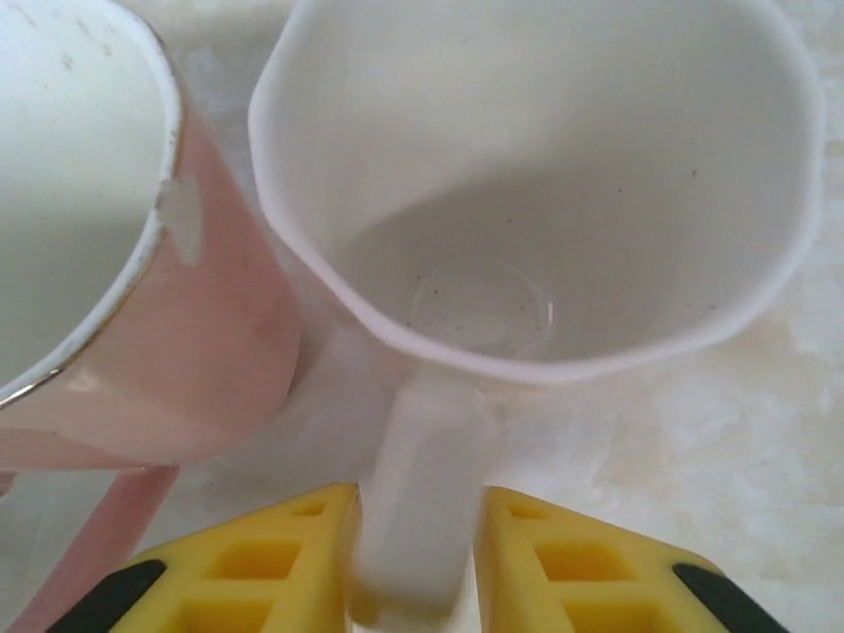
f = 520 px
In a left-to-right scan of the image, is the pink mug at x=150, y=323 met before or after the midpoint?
Before.
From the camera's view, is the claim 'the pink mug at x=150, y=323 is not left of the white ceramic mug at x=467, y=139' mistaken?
Yes.
